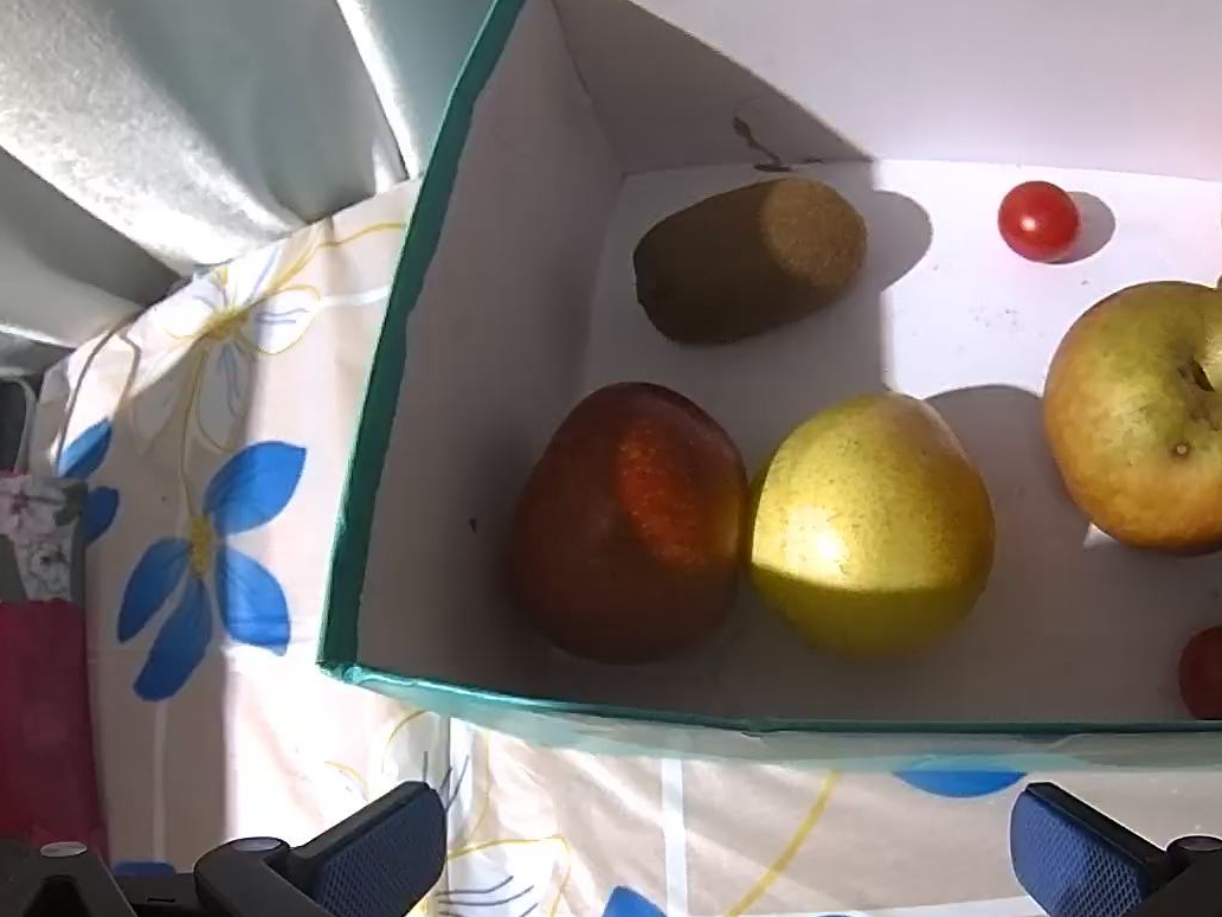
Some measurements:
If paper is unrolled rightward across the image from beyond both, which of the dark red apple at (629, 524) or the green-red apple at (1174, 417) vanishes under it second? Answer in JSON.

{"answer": "the green-red apple"}

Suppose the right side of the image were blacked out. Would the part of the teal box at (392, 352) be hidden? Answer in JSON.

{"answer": "no"}

